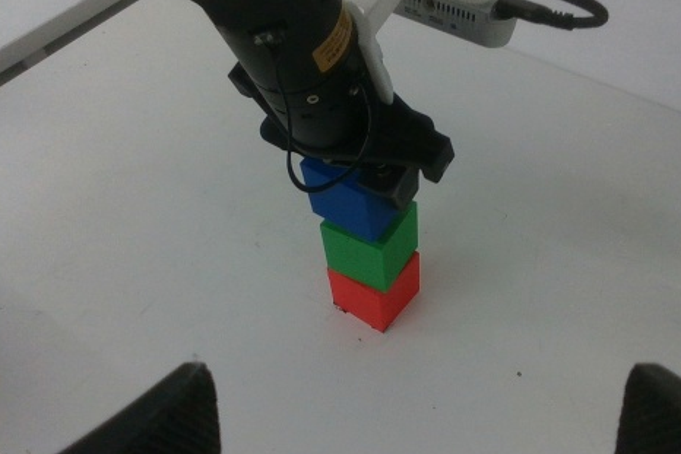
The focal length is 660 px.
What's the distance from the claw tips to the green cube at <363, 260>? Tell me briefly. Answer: That's about 34.4 cm.
